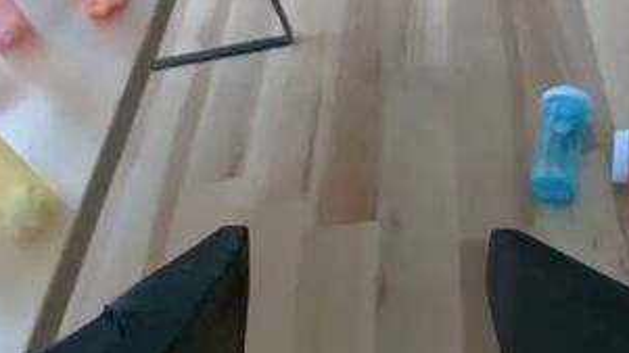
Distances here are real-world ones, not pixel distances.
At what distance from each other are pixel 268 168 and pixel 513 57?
0.557 ft

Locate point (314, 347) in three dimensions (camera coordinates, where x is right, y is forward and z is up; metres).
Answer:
(0.000, 0.346, -0.086)

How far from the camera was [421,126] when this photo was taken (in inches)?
16.23

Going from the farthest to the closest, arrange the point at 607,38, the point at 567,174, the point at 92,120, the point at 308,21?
the point at 308,21
the point at 607,38
the point at 567,174
the point at 92,120

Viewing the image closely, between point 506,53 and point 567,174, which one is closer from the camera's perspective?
point 567,174

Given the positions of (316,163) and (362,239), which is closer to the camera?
(362,239)

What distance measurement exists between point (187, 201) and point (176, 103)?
3.89 inches

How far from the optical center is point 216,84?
19.83 inches

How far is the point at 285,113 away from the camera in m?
0.460

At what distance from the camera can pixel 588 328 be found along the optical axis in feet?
0.254

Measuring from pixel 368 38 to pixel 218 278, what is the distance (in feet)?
1.357

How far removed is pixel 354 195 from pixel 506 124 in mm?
98

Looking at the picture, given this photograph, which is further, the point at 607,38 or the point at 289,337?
the point at 607,38

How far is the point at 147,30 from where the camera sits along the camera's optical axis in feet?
1.003

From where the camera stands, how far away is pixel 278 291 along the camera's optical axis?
14.71 inches

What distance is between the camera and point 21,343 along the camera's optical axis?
216mm

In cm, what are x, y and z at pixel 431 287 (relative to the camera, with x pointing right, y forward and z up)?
(5.9, 34.5, -5.6)

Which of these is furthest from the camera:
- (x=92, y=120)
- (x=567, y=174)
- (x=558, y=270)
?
(x=567, y=174)

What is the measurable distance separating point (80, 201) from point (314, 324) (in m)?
0.152

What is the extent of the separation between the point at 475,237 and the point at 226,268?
28.4 cm

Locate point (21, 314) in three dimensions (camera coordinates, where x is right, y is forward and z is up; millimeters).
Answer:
(-96, 223, -45)

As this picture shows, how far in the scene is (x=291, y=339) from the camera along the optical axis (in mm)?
353

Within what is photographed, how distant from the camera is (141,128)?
50.1 cm
